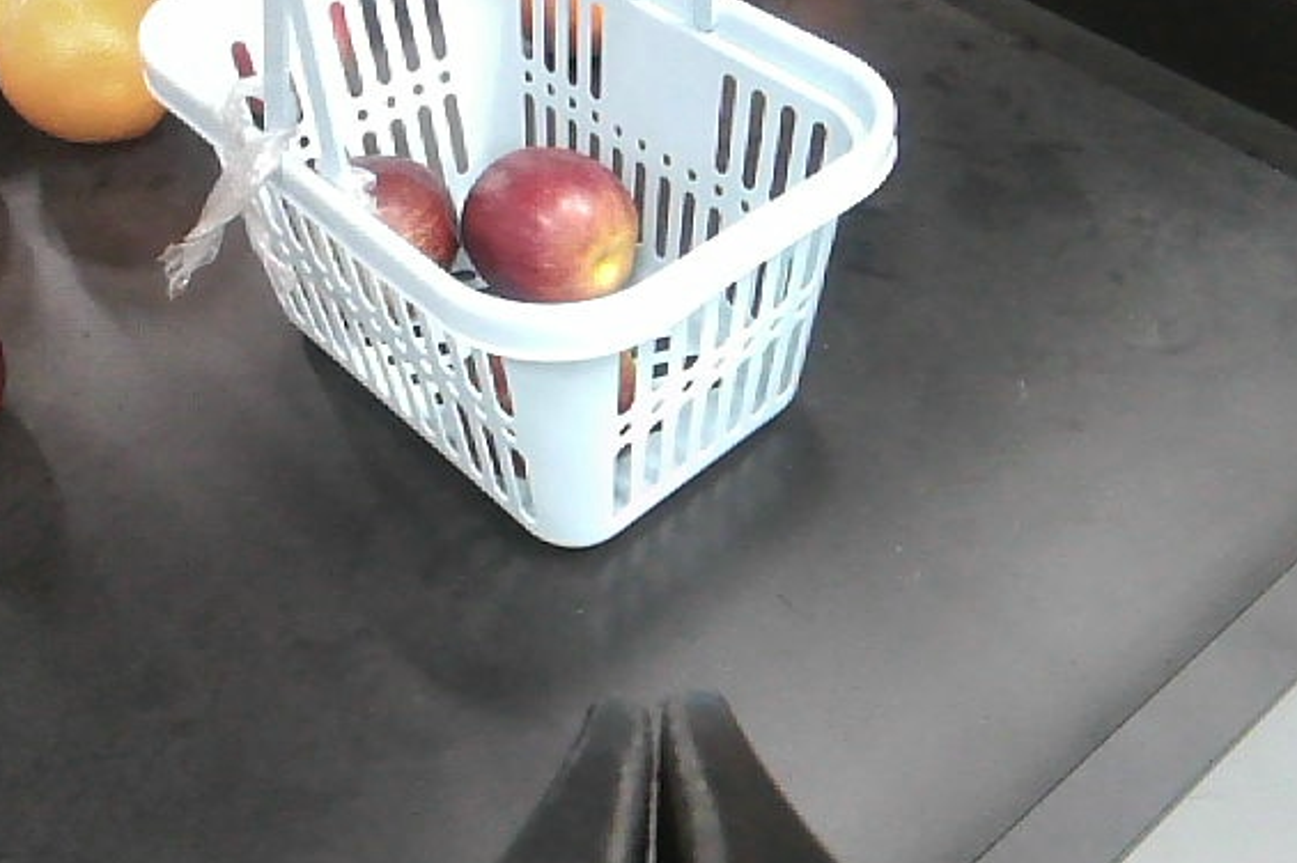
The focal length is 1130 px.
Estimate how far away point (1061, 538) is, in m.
0.474
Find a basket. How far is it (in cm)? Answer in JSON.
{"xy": [744, 131], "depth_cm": 47.1}
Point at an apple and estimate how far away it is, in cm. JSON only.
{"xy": [552, 223], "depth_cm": 50.5}
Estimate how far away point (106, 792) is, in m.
0.395
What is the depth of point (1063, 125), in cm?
66.5
